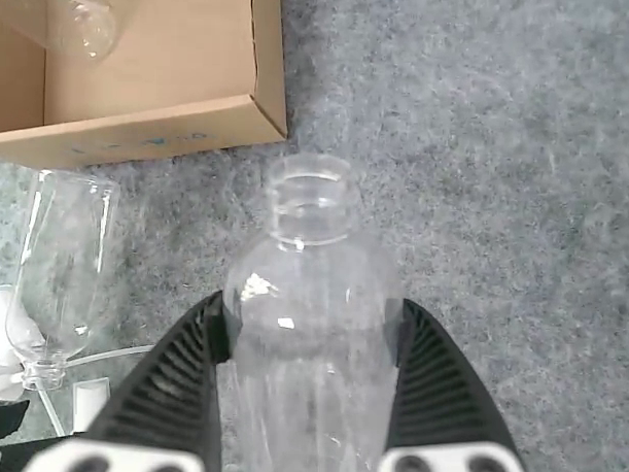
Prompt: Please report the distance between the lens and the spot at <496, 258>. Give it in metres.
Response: roughly 0.227 metres

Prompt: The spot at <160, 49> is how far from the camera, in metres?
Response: roughly 0.288 metres

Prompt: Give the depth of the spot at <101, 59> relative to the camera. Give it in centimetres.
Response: roughly 29.6 centimetres

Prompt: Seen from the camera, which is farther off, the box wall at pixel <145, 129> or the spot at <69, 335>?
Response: the spot at <69, 335>

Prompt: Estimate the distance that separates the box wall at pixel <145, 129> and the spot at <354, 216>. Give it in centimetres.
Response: roughly 11.2 centimetres

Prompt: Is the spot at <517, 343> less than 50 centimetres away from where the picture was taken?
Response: yes

